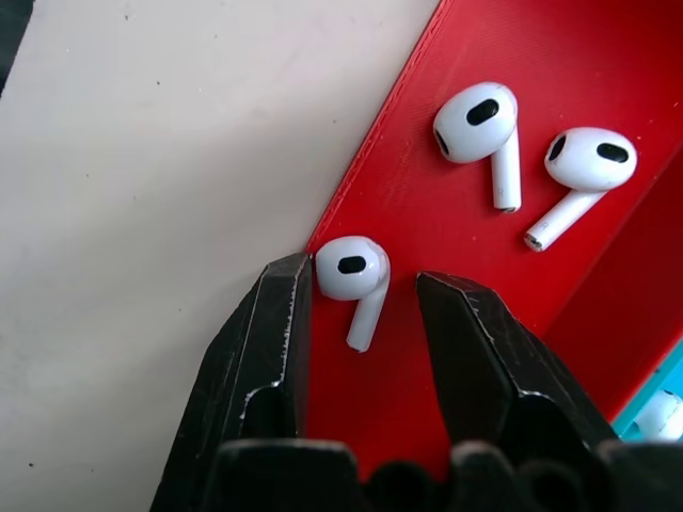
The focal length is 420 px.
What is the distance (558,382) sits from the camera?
6.6 centimetres

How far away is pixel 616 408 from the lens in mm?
90

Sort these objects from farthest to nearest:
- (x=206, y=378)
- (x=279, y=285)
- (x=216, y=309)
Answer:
(x=216, y=309)
(x=279, y=285)
(x=206, y=378)

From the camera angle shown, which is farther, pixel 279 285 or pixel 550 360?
pixel 279 285

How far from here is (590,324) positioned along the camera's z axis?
4.16 inches

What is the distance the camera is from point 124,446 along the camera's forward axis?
12.1 centimetres

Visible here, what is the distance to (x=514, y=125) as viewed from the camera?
0.09 m

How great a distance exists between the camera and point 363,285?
0.316ft

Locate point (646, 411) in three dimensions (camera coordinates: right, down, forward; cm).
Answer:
(8.9, 4.5, 12.0)

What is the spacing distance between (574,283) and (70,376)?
139mm

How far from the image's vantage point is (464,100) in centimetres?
9.0

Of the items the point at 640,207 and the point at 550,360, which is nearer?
the point at 550,360

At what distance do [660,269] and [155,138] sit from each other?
121 millimetres

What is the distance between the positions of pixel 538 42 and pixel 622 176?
0.04 metres

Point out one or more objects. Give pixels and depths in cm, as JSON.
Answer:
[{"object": "earbuds", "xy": [354, 274], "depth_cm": 9.5}]

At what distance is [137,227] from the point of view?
4.09 inches

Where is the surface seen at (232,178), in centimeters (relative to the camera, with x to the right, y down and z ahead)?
(-2.5, -1.9, 10.2)
